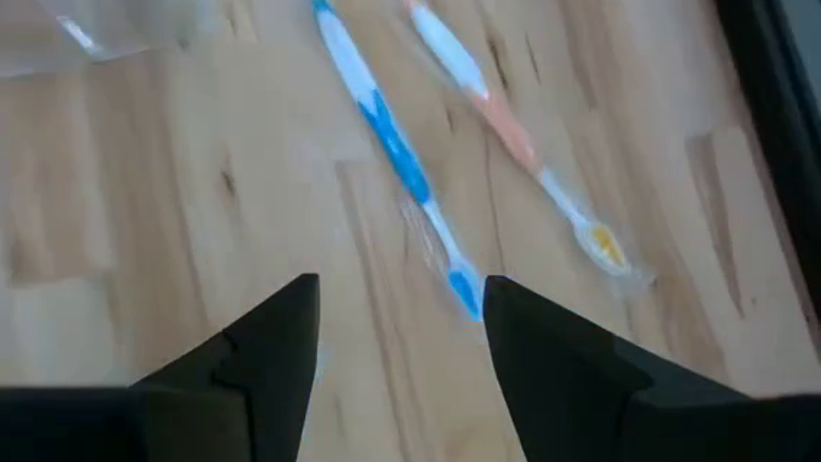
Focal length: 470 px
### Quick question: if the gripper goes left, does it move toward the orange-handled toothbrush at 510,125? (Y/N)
N

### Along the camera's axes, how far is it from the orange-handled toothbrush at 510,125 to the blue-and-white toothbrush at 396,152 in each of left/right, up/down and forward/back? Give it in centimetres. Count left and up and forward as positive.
+6.2, -1.6, -1.1

